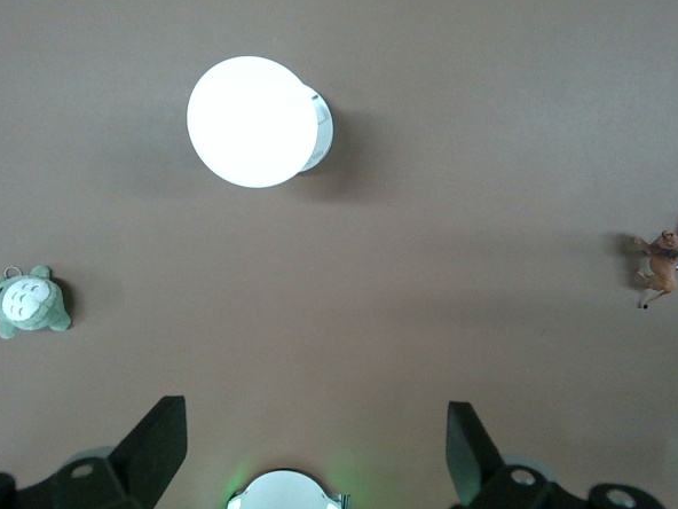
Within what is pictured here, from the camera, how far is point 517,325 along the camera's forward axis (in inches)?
26.48

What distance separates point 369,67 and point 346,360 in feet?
1.402

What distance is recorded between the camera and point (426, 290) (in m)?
0.663

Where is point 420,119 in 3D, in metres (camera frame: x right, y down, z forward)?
(0.114, -0.186, 0.613)

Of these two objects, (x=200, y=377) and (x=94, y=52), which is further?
(x=200, y=377)

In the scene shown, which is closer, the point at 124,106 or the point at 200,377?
the point at 124,106

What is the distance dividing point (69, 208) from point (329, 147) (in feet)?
1.268

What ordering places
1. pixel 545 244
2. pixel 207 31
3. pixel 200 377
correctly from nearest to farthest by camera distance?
pixel 207 31
pixel 545 244
pixel 200 377

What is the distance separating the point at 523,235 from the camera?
0.645 m

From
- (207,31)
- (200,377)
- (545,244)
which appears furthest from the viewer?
(200,377)

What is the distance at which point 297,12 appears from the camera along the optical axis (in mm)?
588

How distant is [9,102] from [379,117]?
51.0 cm

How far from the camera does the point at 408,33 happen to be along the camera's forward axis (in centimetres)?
59.2

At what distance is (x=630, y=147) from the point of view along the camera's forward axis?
0.618 m

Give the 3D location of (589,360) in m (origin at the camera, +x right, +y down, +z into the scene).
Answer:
(0.392, 0.166, 0.683)

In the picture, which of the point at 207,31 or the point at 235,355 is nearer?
the point at 207,31

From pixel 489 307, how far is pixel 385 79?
0.364 meters

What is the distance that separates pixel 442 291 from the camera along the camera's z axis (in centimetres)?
66.3

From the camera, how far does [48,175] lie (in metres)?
0.634

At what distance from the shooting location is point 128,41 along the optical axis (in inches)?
23.51

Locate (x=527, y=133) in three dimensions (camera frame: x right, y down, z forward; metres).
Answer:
(0.264, -0.169, 0.616)

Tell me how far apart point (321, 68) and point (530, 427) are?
63.6 centimetres

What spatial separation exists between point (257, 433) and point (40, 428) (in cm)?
35.1
